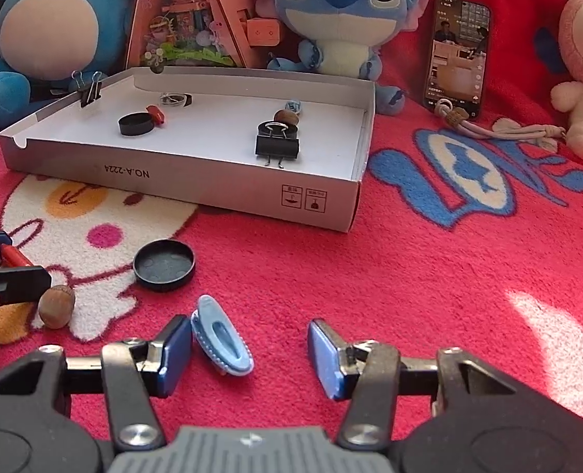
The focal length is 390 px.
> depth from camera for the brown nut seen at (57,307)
0.157 meters
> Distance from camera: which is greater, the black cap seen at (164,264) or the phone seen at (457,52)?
The phone
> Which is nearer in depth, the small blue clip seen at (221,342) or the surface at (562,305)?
The small blue clip seen at (221,342)
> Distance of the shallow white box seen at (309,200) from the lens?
0.219 meters
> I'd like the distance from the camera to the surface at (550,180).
0.300 meters
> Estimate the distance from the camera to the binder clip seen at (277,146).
0.290 meters
